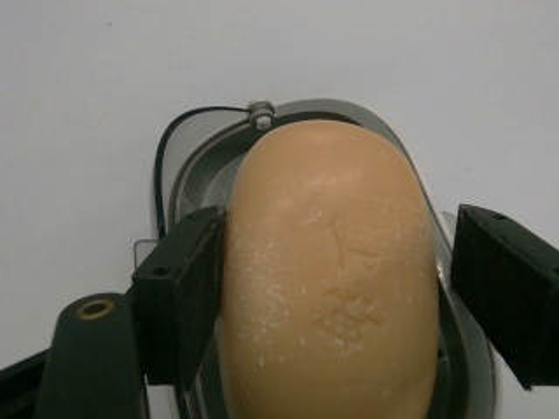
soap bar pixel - [332, 269]
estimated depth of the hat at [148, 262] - Not in view
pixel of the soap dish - [200, 157]
